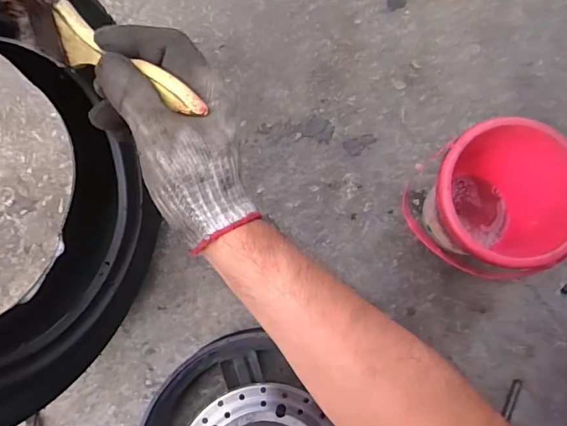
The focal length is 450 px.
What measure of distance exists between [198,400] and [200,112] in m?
0.382

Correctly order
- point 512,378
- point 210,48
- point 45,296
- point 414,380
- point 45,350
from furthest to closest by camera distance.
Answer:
point 210,48 > point 512,378 > point 45,296 > point 45,350 > point 414,380

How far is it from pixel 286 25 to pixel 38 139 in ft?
1.188

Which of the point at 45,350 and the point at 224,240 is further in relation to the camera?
the point at 45,350

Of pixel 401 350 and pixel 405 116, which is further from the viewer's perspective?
pixel 405 116

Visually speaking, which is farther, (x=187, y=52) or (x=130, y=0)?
(x=130, y=0)

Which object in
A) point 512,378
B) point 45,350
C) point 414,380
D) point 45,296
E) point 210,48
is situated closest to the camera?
point 414,380

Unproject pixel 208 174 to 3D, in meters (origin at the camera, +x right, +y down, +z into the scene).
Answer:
(-0.046, -0.023, 0.275)

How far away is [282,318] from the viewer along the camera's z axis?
28.3 centimetres

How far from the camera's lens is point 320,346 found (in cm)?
27.7

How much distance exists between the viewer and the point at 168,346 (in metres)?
0.539

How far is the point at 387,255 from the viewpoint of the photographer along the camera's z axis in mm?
574

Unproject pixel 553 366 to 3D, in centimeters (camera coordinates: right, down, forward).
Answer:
(34.5, 19.8, 56.8)

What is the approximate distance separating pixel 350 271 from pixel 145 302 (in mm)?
257

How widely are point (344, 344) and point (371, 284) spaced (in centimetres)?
30.1

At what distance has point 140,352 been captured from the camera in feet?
1.754

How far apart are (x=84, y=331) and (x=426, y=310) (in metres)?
0.391

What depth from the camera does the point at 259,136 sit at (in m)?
0.593

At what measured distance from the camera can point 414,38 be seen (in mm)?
633

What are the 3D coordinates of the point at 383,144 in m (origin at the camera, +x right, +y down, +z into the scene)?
(0.131, -0.088, 0.601)

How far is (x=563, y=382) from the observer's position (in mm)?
561

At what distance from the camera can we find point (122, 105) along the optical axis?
0.275 m

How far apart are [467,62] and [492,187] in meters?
0.180
